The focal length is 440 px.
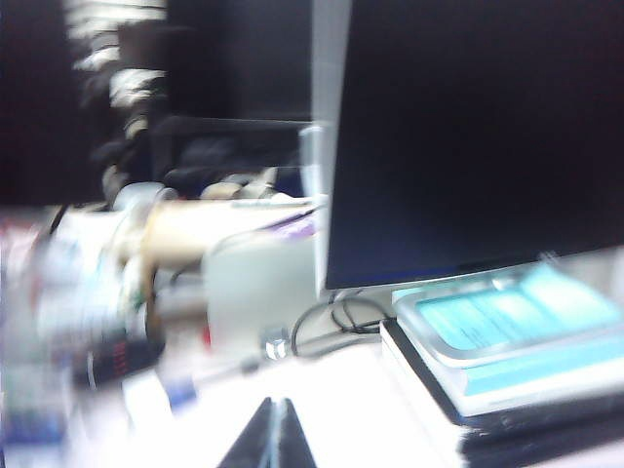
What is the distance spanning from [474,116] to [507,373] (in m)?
0.264

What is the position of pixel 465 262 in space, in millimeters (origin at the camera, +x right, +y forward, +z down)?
(154, 469, 29)

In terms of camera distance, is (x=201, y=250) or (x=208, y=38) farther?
(x=208, y=38)

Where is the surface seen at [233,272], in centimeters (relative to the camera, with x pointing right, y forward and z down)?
(-11.2, 57.0, 4.8)

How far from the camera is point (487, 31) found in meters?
0.357

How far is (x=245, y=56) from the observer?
3.121 ft

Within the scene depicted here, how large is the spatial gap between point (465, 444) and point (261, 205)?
1.554 feet

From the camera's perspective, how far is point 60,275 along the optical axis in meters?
0.611

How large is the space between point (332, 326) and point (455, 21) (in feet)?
1.410

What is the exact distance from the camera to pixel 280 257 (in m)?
0.576

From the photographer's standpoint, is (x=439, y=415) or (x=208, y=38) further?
(x=208, y=38)

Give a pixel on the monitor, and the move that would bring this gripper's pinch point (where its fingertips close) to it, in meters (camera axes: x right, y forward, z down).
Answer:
(468, 136), offset (0.142, 0.304, -0.126)

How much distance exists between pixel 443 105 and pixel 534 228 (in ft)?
0.616

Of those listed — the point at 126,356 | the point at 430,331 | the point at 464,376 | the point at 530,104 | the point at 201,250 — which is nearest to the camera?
the point at 530,104

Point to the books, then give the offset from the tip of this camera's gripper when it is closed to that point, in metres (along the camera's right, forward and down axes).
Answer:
(507, 341), offset (0.216, 0.395, 0.080)

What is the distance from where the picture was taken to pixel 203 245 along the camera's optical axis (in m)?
0.623

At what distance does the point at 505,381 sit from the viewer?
461mm

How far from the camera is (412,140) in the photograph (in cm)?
38.5

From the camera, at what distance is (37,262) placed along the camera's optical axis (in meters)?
0.598
